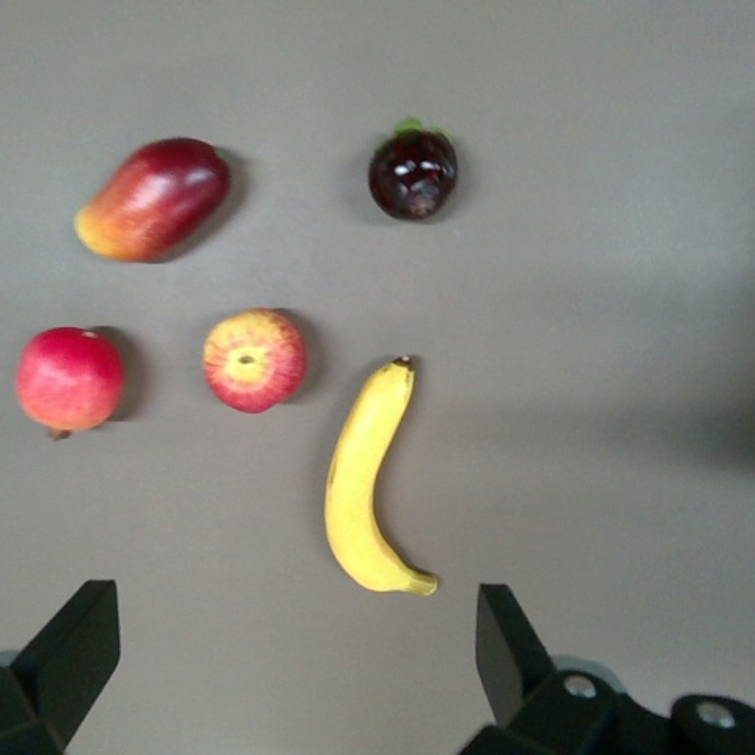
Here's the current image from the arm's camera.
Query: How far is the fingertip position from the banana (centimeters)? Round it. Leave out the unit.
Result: 31
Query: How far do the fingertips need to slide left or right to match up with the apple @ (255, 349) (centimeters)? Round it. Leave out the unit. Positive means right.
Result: -4
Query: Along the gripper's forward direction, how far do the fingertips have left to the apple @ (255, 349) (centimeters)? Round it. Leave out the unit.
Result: 26
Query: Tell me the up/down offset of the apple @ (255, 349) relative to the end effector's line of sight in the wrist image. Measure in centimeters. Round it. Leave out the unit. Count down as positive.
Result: -6
